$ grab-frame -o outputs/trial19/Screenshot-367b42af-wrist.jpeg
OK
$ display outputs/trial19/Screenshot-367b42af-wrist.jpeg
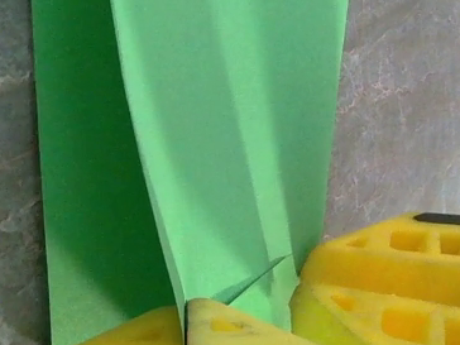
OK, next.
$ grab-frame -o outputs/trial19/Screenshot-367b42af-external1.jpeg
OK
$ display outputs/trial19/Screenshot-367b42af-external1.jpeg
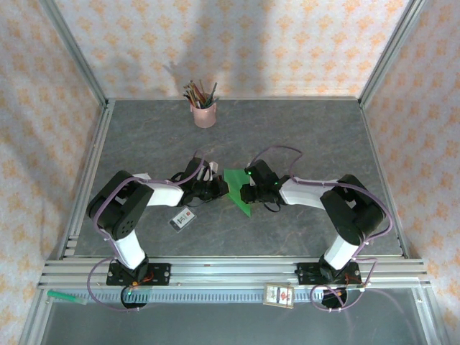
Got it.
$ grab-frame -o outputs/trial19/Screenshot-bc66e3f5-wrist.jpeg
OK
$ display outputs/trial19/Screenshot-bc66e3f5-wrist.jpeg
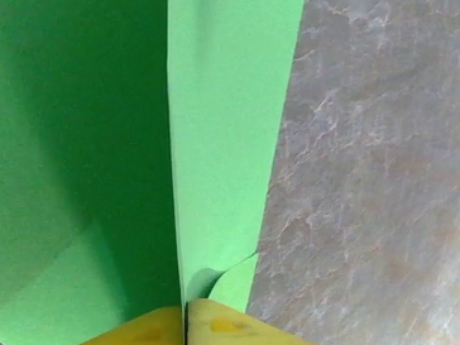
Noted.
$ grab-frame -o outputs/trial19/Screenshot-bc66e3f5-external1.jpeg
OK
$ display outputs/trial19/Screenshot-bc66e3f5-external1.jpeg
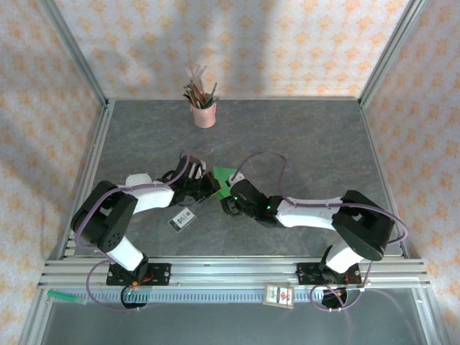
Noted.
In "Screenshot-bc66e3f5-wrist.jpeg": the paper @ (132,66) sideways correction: 0.6 inches to the left
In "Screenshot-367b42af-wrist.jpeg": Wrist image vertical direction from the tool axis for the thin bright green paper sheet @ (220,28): Up
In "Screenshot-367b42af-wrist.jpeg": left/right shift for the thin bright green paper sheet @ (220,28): 0.2 inches to the right
